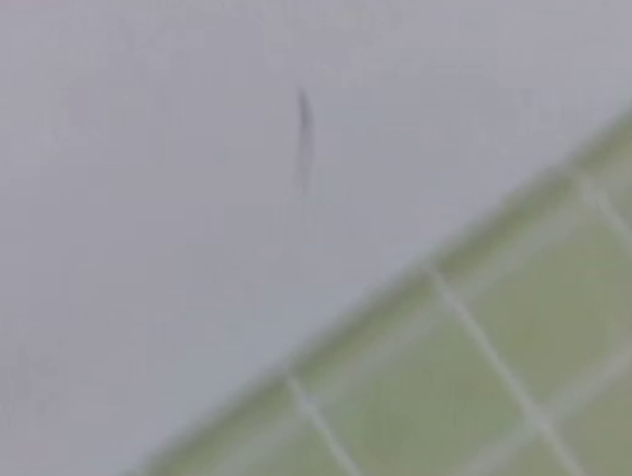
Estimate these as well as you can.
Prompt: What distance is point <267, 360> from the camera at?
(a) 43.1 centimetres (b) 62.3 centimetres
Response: (a) 43.1 centimetres

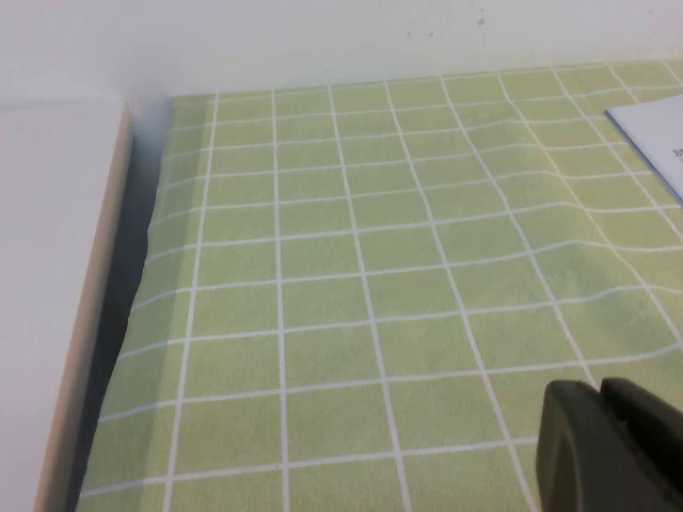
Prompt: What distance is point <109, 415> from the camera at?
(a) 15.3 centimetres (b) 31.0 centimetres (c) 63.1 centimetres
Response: (b) 31.0 centimetres

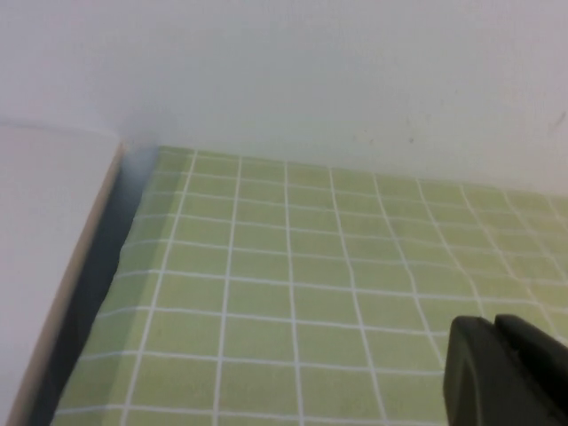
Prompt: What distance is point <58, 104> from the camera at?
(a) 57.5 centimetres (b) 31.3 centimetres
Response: (a) 57.5 centimetres

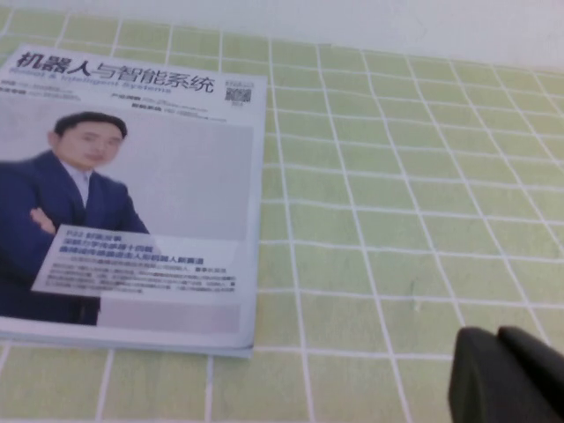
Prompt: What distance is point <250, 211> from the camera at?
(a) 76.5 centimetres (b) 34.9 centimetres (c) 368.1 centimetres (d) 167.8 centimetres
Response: (b) 34.9 centimetres

